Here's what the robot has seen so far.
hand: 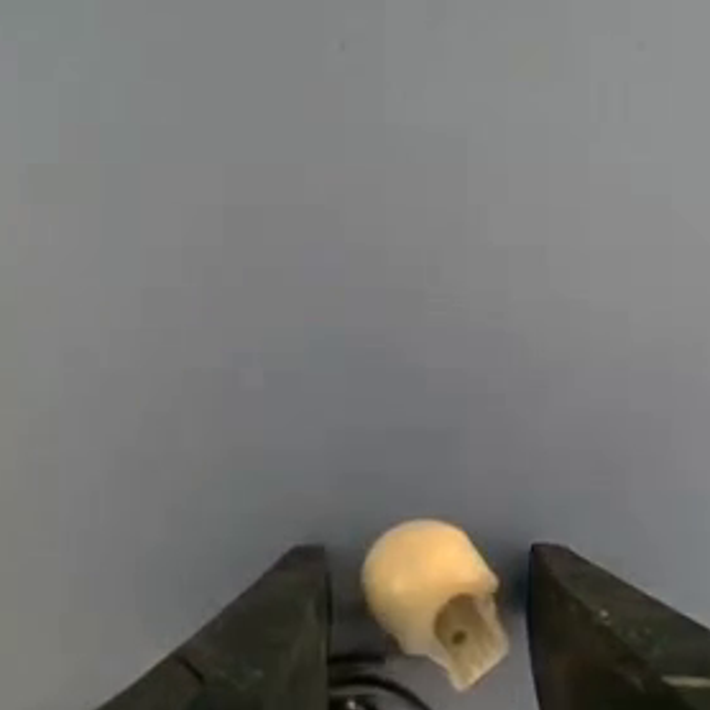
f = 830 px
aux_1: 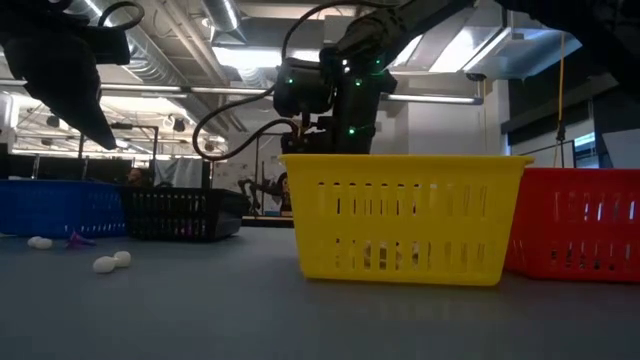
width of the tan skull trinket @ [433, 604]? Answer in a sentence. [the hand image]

I'd estimate 2.1 centimeters.

